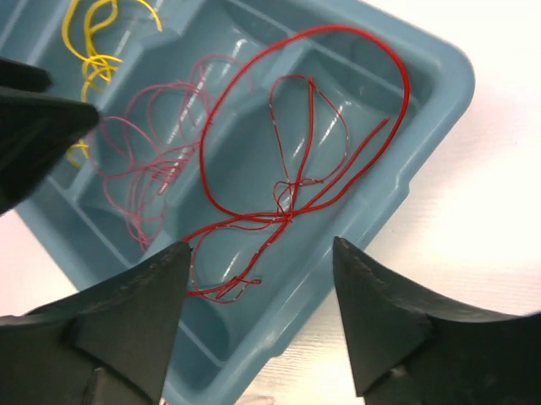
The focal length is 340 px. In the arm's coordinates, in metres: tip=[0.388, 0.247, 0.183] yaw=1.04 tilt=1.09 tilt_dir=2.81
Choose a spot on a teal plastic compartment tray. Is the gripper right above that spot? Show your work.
Teal plastic compartment tray: pixel (226, 342)
Going straight down, the gripper lands at: (307, 253)
Error right in the image ≈ -0.084 m
Error up in the image ≈ -0.070 m
Image right, in the arm's axes = (cos(yaw), sin(yaw)) = (cos(1.04), sin(1.04)) = (0.506, 0.862)
Image up, in the arm's axes = (-sin(yaw), cos(yaw)) = (-0.862, 0.506)
Move = error right × image right + error up × image up = -0.084 × (0.506, 0.862) + (-0.070) × (-0.862, 0.506) = (0.018, -0.108) m
Goal = tip + move = (0.388, 0.247) + (0.018, -0.108) = (0.406, 0.139) m
Distance to move = √(0.018² + (-0.108)²) = 0.109 m
Lined up (within 0.02 m)? 0.109 ≥ 0.02, so no
